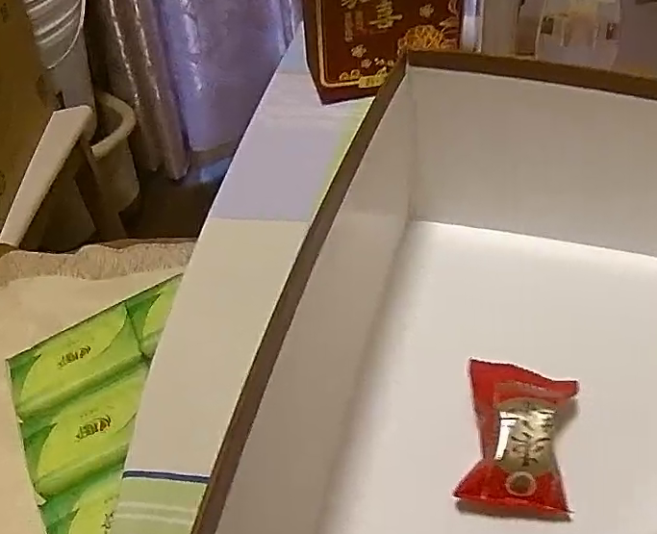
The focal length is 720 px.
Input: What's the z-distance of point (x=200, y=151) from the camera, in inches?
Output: It's roughly 67 in from the lens.
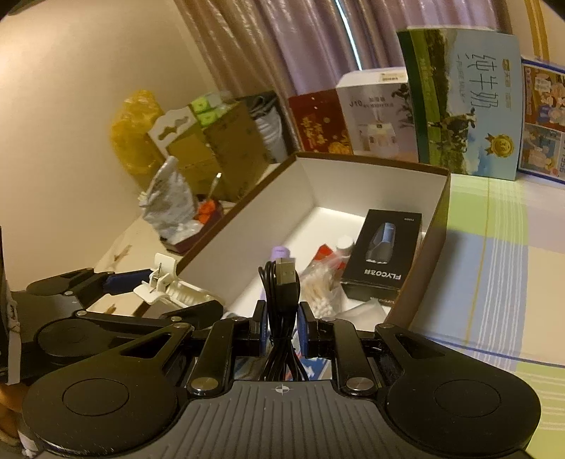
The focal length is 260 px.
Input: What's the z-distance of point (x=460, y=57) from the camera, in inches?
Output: It's roughly 10 in from the lens.
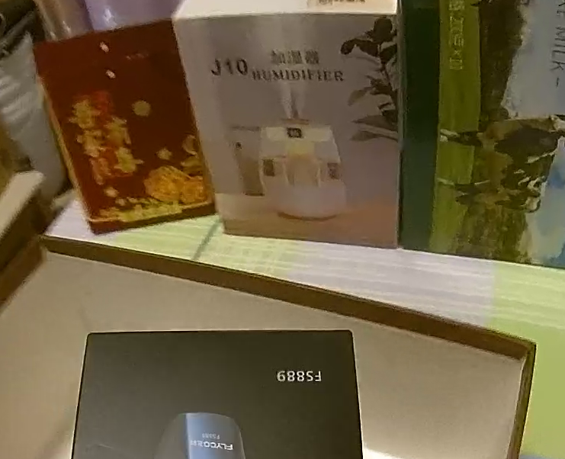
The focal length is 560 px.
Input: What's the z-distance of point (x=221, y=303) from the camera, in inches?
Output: It's roughly 10 in from the lens.
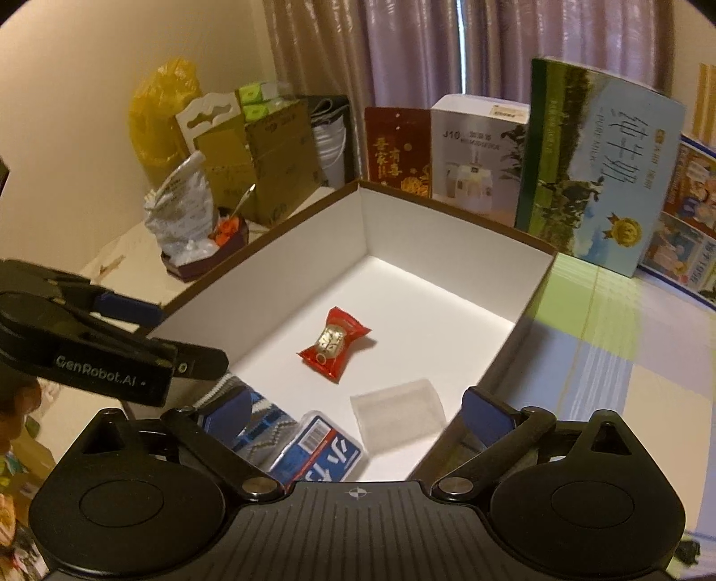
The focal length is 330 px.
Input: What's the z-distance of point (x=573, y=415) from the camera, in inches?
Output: It's roughly 10 in from the lens.
